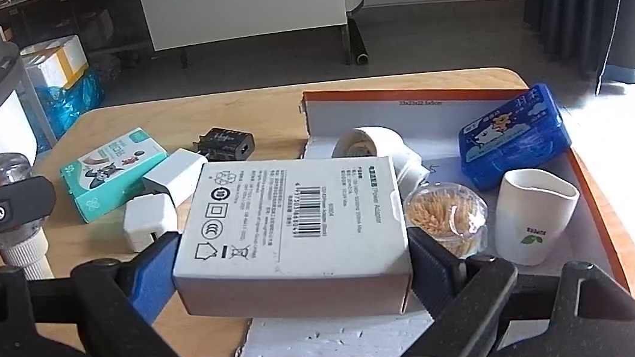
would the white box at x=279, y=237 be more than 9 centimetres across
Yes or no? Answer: no
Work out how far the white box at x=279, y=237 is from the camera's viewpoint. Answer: 11.8 centimetres
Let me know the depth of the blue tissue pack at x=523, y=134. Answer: 29.7 centimetres
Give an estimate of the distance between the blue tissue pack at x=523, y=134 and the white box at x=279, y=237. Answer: 25.1 centimetres
